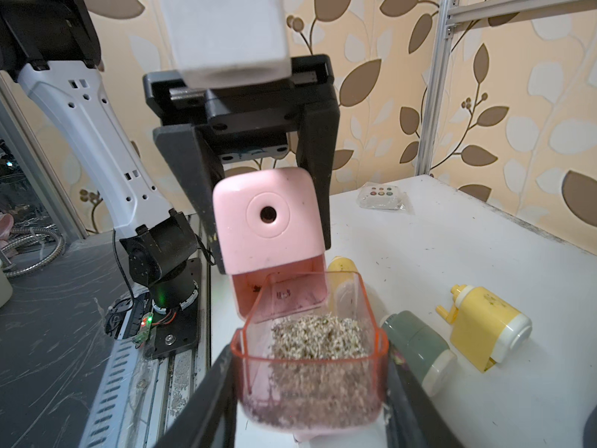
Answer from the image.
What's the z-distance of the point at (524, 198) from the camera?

The camera is 0.565 meters from the point at (524, 198).

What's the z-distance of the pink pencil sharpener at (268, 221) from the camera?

The camera is 0.135 meters from the pink pencil sharpener at (268, 221).

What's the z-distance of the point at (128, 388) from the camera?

The camera is 0.339 meters from the point at (128, 388).

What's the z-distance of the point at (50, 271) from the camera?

The camera is 0.558 meters from the point at (50, 271).

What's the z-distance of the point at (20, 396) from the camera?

The camera is 0.345 meters from the point at (20, 396).

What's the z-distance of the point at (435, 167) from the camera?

The camera is 0.815 meters from the point at (435, 167).

